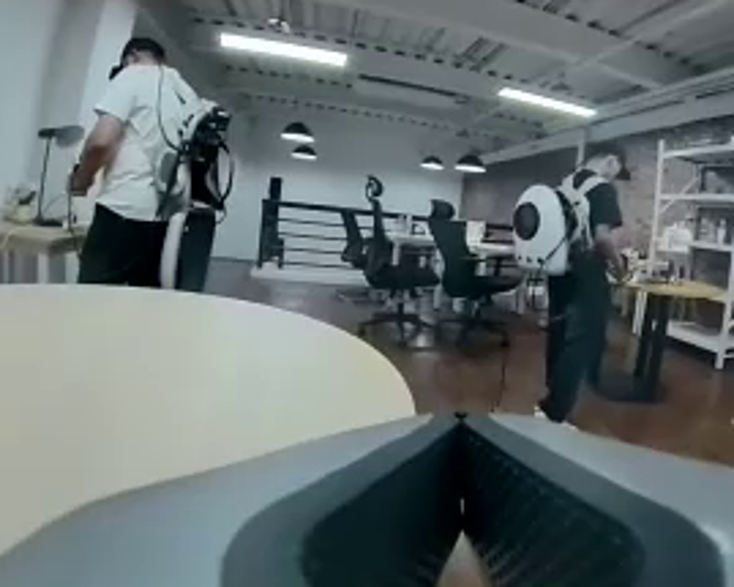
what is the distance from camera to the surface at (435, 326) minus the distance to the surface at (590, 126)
-64cm
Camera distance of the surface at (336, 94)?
493cm
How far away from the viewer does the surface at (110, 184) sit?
139cm
